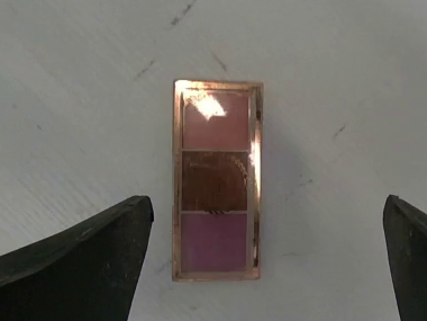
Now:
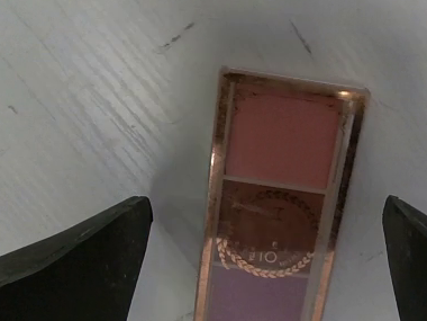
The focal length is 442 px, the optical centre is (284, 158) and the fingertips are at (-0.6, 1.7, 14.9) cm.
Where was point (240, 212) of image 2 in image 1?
[196, 170]
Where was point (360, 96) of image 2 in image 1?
[258, 86]
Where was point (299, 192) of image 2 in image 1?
[231, 152]
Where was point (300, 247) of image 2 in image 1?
[238, 190]
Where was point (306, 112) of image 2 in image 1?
[228, 99]
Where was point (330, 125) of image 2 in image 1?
[244, 106]
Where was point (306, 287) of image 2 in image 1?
[246, 220]
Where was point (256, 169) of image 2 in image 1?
[202, 141]
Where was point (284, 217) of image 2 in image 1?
[225, 170]
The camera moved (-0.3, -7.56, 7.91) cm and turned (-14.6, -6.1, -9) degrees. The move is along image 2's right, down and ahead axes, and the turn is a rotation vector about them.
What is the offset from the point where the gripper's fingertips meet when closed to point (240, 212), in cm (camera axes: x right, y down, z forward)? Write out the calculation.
Match in image 1: (196, 170)
Lens distortion: small
Corrected for the turn = (196, 170) rotated by (14.6, 6.1, 9) degrees = (250, 46)
Parallax in y = 46 − 212 = -166 px
Pixels from centre = 46 − 158 = -112 px
Depth = (focal length × move down − pixels from centre × move ahead) ÷ parallax = (442 × (-7.56) − (-112) × 7.91) ÷ (-166) = (-3341.52 − (-885.92)) ÷ (-166) = -2455.6 ÷ (-166) = 14.8 cm
Right of the camera = (x − centre x) × depth ÷ focal length = (240 − 284) × 14.8 ÷ 442 = -1.5 cm
Down from the camera = (y − centre y) × depth ÷ focal length = (212 − 158) × 14.8 ÷ 442 = 1.8 cm
Offset = (right, down, depth) − fingertips = (-1.5, 1.8, 14.8) − (-0.6, 1.7, 14.9) = (-0.9, 0.1, -0.1) cm
If I closed now, would that point be between the fingertips? yes
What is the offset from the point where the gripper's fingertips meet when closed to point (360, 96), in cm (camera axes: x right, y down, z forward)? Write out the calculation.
Match in image 1: (258, 86)
Lens distortion: small
Corrected for the turn = (258, 86) rotated by (14.6, 6.1, 9) degrees = (327, -37)
Parallax in y = -37 − 96 = -133 px
Pixels from centre = -37 − 158 = -195 px
Depth = (focal length × move down − pixels from centre × move ahead) ÷ parallax = (442 × (-7.56) − (-195) × 7.91) ÷ (-133) = (-3341.52 − (-1542.45)) ÷ (-133) = -1799.07 ÷ (-133) = 13.5 cm
Right of the camera = (x − centre x) × depth ÷ focal length = (360 − 284) × 13.5 ÷ 442 = 2.3 cm
Down from the camera = (y − centre y) × depth ÷ focal length = (96 − 158) × 13.5 ÷ 442 = -1.9 cm
Offset = (right, down, depth) − fingertips = (2.3, -1.9, 13.5) − (-0.6, 1.7, 14.9) = (2.9, -3.6, -1.4) cm
If I closed now, would that point be between the fingertips? no
